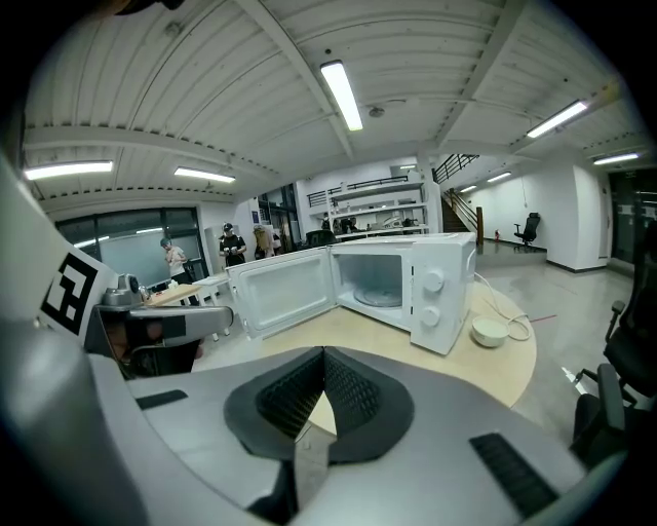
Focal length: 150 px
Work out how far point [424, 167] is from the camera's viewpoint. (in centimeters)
Roughly 258.0 cm
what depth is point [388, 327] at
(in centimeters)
Roughly 45.1 cm
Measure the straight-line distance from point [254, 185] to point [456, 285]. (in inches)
Roughly 193.6 in
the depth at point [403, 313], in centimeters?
Roughly 38.1 cm
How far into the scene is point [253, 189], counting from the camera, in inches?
Roughly 158.0 in
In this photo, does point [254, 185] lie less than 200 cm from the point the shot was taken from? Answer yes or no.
No
